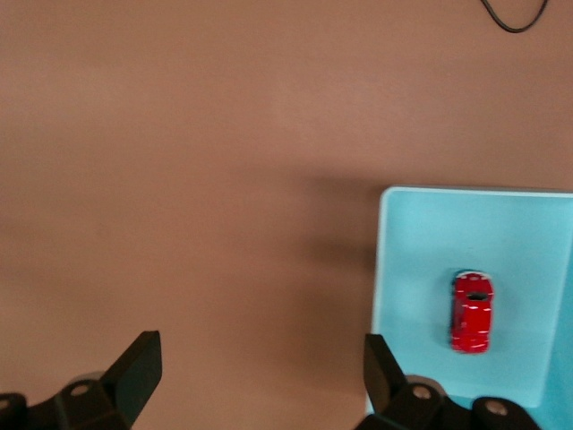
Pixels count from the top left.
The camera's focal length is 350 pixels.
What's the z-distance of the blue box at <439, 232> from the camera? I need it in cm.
44.8 cm.
